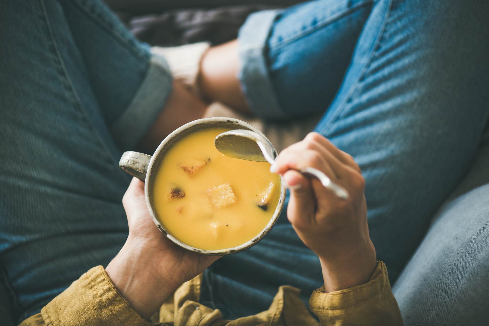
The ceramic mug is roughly 0.108m across.
